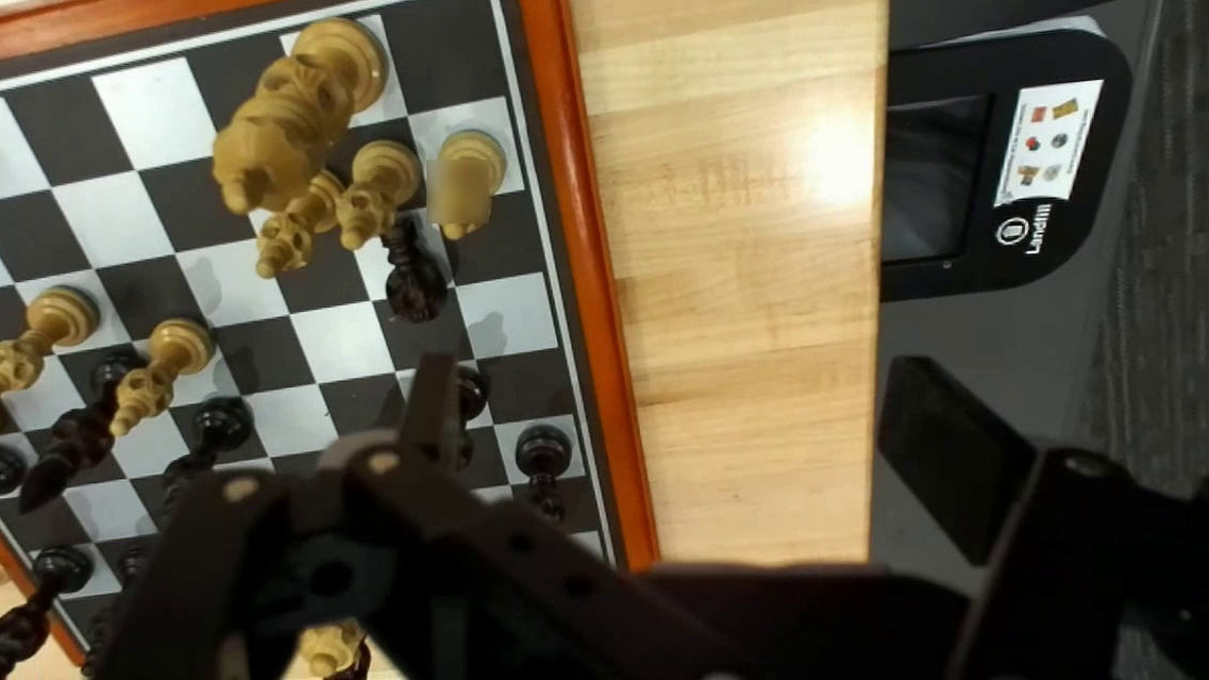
**Question:** Give a pixel on the desk, and its distance along the optical axis in centimetres.
**Answer:** (753, 341), 38.5 centimetres

**Question:** Can you estimate how wide the squares at (342, 346) actually is in centimetres? Reply in plain English.
**Answer:** Measured across, the squares at (342, 346) comes to 4.0 centimetres.

